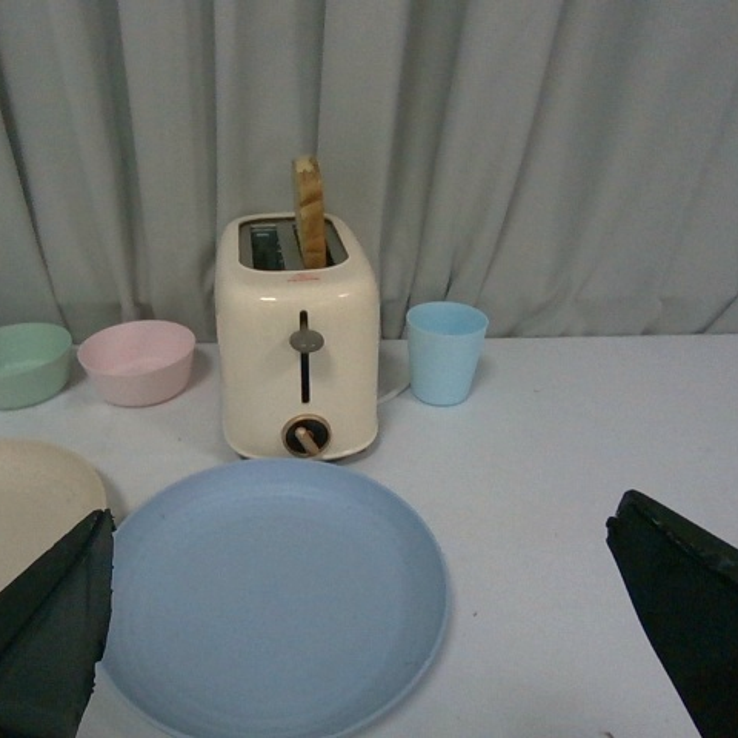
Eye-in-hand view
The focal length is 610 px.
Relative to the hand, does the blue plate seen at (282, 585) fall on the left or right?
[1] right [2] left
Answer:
2
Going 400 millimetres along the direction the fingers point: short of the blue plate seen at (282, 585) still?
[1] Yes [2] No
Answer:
2
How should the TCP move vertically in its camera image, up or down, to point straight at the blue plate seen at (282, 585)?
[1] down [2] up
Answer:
1
